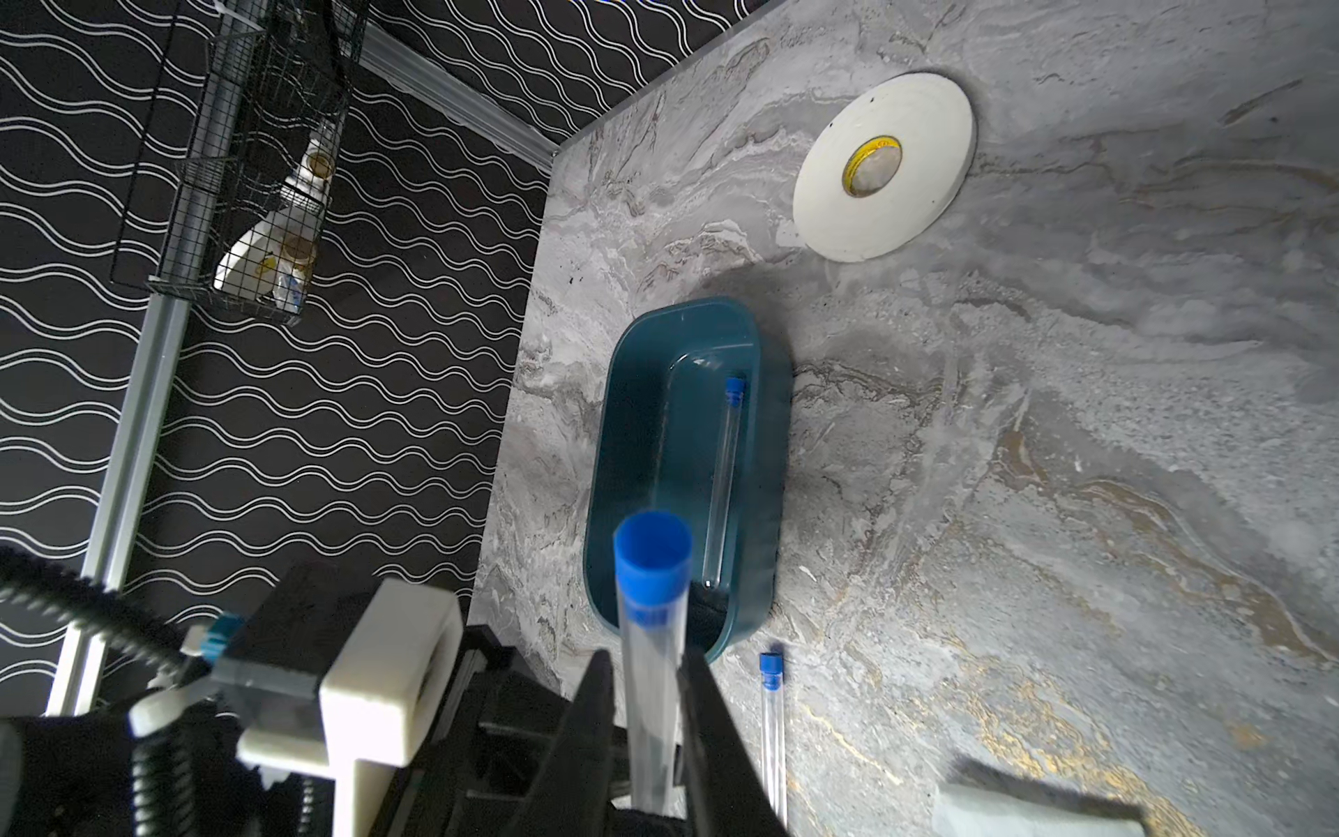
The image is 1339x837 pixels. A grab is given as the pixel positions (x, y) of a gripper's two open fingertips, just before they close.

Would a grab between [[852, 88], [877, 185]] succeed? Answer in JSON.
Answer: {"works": true}

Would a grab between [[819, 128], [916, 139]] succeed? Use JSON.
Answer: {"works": false, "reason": "finger_hits_object"}

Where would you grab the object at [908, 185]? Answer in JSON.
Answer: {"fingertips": [[879, 169], [978, 77]]}

